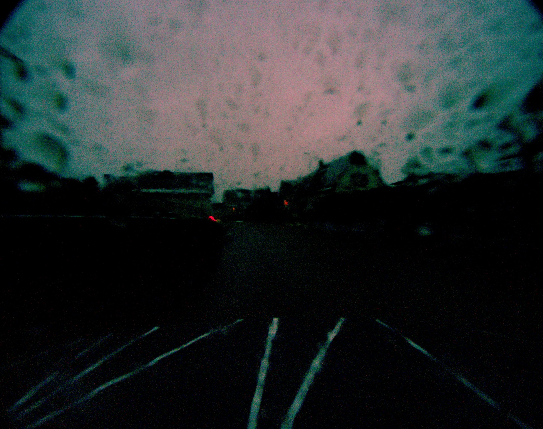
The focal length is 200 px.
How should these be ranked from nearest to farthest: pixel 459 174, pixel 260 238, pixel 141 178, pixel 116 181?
pixel 260 238 → pixel 141 178 → pixel 459 174 → pixel 116 181

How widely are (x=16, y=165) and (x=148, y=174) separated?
28.9m

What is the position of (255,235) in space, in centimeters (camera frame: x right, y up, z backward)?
(-150, -195, -1780)

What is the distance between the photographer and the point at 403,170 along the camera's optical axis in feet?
84.8

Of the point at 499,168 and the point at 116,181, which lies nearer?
the point at 499,168

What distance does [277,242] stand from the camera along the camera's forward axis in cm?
1249

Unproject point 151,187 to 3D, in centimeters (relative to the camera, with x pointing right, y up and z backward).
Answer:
(-1814, 401, -3044)

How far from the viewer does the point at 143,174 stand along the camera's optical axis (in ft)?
109

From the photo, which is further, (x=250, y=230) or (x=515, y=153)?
(x=250, y=230)

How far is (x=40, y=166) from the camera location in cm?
928

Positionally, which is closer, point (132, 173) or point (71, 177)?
point (71, 177)

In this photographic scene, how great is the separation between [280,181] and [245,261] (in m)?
57.7

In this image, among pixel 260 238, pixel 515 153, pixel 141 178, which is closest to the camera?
pixel 515 153

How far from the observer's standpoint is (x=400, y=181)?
44.4 meters

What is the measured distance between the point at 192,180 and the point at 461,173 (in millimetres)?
47374

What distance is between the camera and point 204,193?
32.0 meters

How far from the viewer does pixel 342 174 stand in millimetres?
21437

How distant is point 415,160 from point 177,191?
33.6 m

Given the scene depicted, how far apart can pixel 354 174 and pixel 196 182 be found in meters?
25.0

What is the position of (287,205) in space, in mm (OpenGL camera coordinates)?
(3133, 1785, -39925)

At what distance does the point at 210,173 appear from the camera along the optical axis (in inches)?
1471

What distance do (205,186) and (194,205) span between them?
364cm

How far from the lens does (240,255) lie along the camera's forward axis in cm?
888
